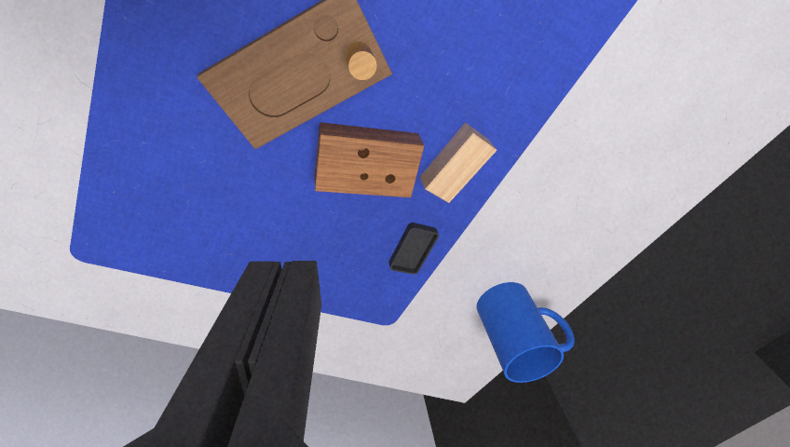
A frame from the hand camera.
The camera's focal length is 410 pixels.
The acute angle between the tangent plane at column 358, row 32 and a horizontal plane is 0 degrees.
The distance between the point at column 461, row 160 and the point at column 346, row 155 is 114 millimetres.
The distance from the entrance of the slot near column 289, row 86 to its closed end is 4 millimetres.
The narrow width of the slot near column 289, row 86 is 38 millimetres.
